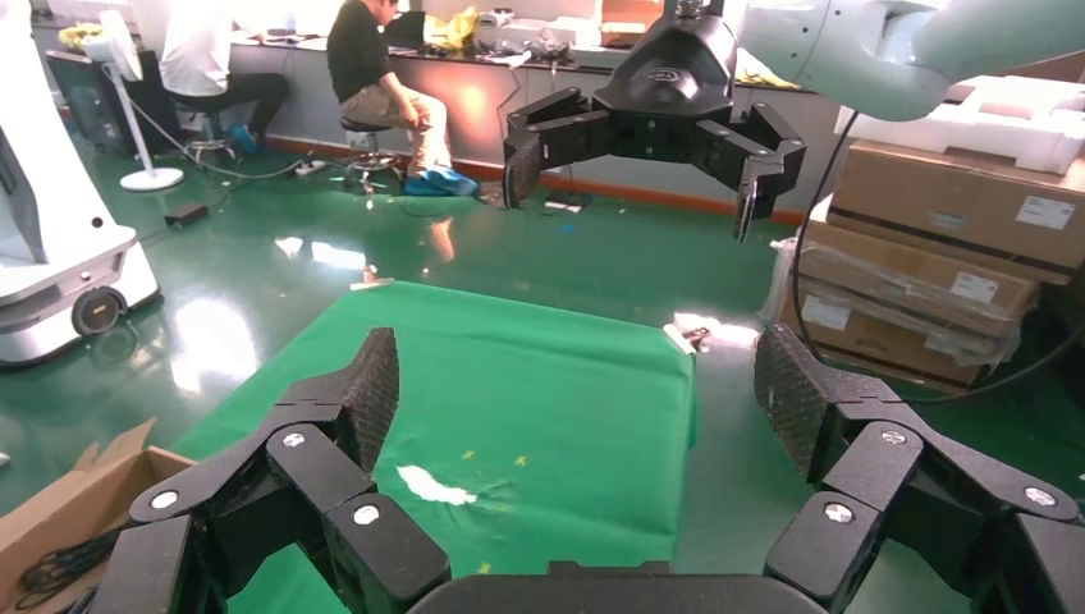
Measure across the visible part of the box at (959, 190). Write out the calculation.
Physical size ≈ 27.9 cm
Edges: (954, 257), (963, 154)
Size in the image = √((963 - 954)² + (257 - 154)²) = 103 px
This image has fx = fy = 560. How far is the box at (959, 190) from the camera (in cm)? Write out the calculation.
Depth = focal length · physical size / size in the image = 560 · 27.9 / 103 = 151.7 cm
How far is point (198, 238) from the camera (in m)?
2.56
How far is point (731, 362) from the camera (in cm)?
183.9
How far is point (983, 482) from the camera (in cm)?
9.3
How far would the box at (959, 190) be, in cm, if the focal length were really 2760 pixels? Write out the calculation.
Depth = focal length · physical size / size in the image = 2760 · 27.9 / 103 = 747.6 cm
